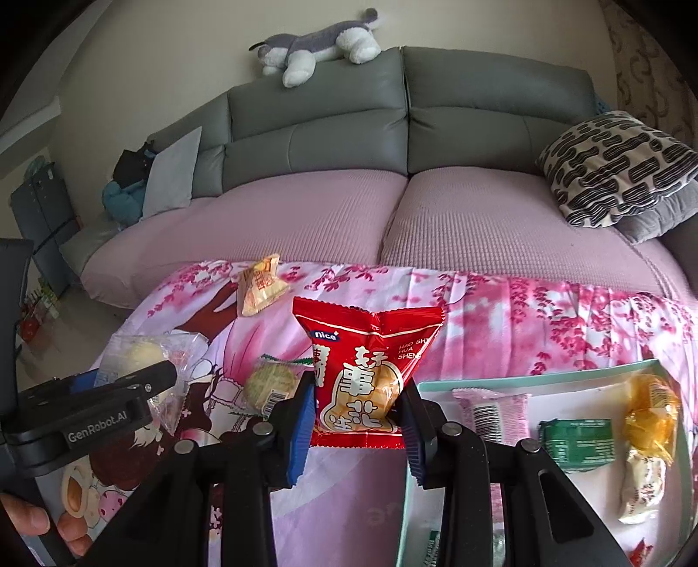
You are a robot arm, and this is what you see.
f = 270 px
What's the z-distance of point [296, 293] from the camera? 33.2 cm
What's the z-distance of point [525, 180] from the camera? 54.6 cm
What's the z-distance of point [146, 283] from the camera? 60.7 cm
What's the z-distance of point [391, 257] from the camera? 42.4 cm
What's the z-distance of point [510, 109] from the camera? 59.4 cm
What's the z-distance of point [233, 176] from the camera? 94.8 cm
